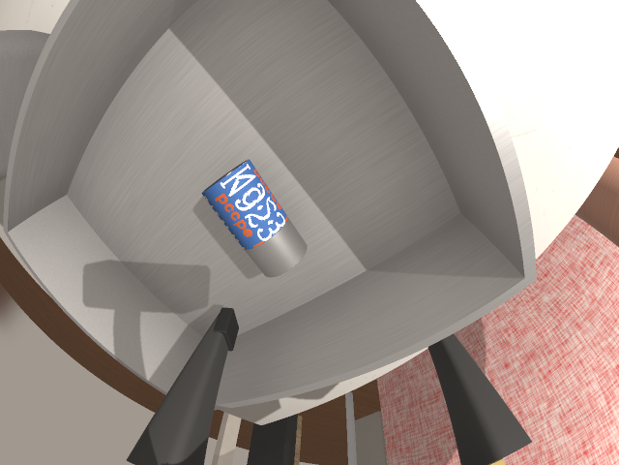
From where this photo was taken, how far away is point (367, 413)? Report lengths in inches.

Point (367, 413) appears at a camera distance of 82.5 in.

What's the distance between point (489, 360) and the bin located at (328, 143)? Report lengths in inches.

The distance separating point (489, 360) and the bin located at (328, 143) is roughly 19.5 in.

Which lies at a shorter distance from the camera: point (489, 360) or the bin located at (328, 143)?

In the depth comparison of point (489, 360) and the bin located at (328, 143), the closer one is the bin located at (328, 143).

